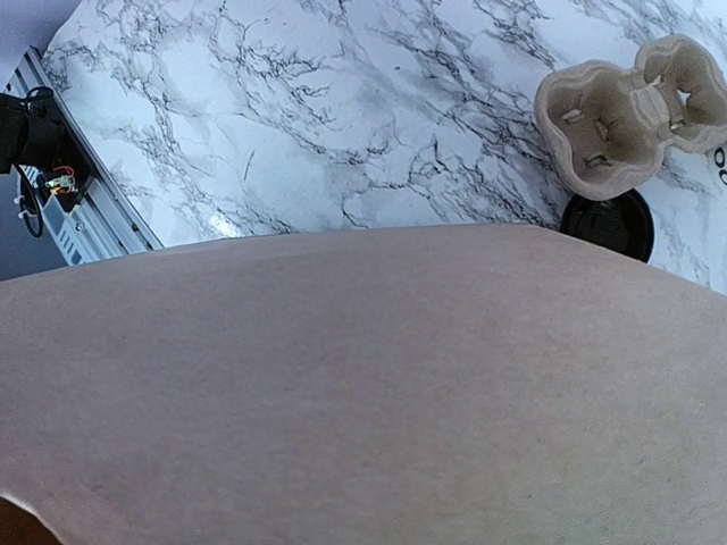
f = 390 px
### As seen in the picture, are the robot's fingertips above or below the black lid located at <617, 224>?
Below

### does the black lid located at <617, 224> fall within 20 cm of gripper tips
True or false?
False

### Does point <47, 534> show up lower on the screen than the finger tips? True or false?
True

